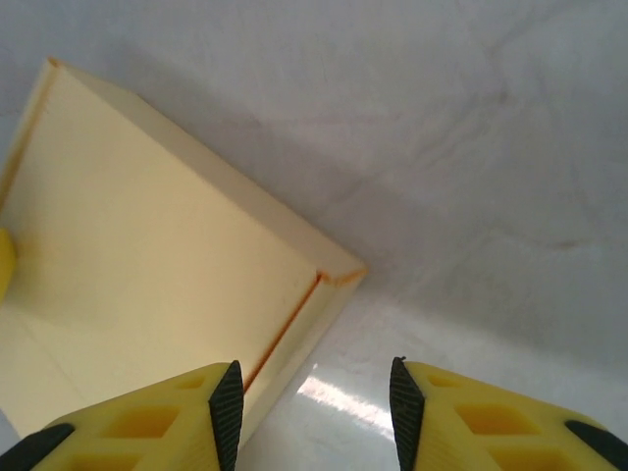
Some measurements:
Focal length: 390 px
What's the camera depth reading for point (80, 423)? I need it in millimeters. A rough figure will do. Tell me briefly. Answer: It's 63 mm away.
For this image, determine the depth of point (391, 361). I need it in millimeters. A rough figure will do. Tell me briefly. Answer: Around 147 mm.
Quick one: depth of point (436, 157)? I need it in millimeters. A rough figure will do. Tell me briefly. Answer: Close to 141 mm.
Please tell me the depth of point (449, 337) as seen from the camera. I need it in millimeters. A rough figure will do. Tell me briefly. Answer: Point (449, 337) sits about 139 mm away.
